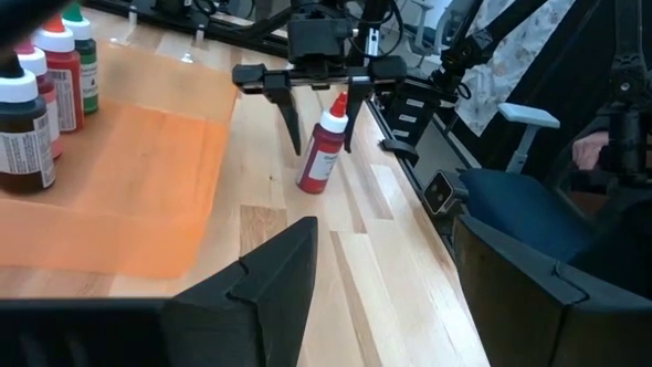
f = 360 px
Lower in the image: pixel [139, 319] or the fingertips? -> pixel [139, 319]
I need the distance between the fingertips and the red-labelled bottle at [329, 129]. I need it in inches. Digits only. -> 10.9
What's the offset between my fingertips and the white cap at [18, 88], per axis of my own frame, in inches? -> left by 9.4, up by 1.0, forward by 5.8
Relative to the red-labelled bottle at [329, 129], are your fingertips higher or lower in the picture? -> lower
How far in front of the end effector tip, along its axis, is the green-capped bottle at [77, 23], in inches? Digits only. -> 10.0
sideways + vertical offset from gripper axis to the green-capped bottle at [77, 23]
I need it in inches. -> left by 10.5, up by 2.8
